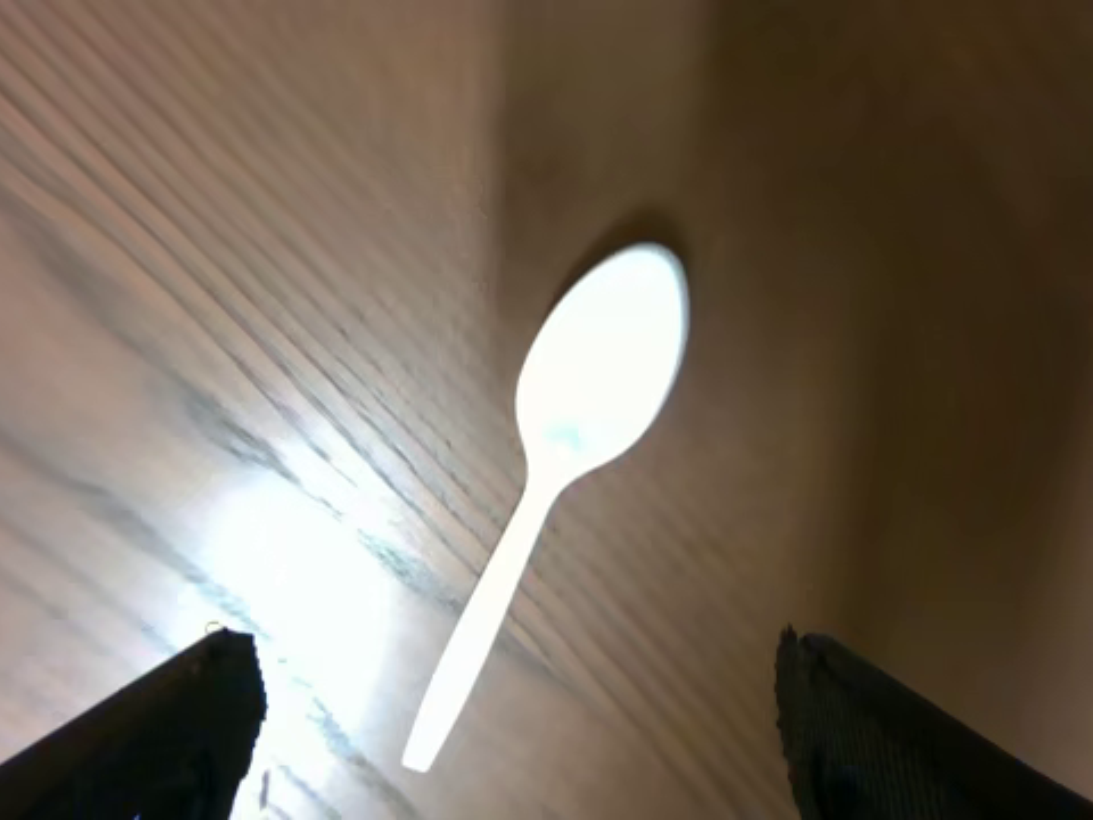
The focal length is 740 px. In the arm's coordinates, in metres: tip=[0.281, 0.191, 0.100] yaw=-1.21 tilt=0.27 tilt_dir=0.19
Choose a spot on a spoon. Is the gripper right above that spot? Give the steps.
Spoon: pixel (600, 372)
Where the gripper would land: (486, 457)
Offset right in the picture ≈ 0.029 m
Offset up in the picture ≈ 0.024 m
Picture right, in the arm's axes = (cos(yaw), sin(yaw)) = (cos(-1.21), sin(-1.21)) = (0.353, -0.936)
Picture up, in the arm's axes = (-sin(yaw), cos(yaw)) = (0.936, 0.353)
Move = offset right × picture right + offset up × picture up = 0.029 × (0.353, -0.936) + 0.024 × (0.936, 0.353) = (0.033, -0.019) m
New position = tip + move = (0.281, 0.191) + (0.033, -0.019) = (0.314, 0.172) m
Length of the move = √(0.033² + (-0.019)²) = 0.038 m
Lined up (within 0.02 m)? 0.038 ≥ 0.02, so no
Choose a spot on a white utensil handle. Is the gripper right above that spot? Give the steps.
White utensil handle: pixel (472, 638)
Where the gripper would land: (486, 457)
Offset right in the picture ≈ -0.004 m
Offset up in the picture ≈ -0.055 m
Picture right, in the arm's axes = (cos(yaw), sin(yaw)) = (cos(-1.21), sin(-1.21)) = (0.353, -0.936)
Picture up, in the arm's axes = (-sin(yaw), cos(yaw)) = (0.936, 0.353)
Move = offset right × picture right + offset up × picture up = -0.004 × (0.353, -0.936) + (-0.055) × (0.936, 0.353) = (-0.053, -0.016) m
New position = tip + move = (0.281, 0.191) + (-0.053, -0.016) = (0.228, 0.175) m
Length of the move = √((-0.053)² + (-0.016)²) = 0.055 m
Lined up (within 0.02 m)? 0.055 ≥ 0.02, so no
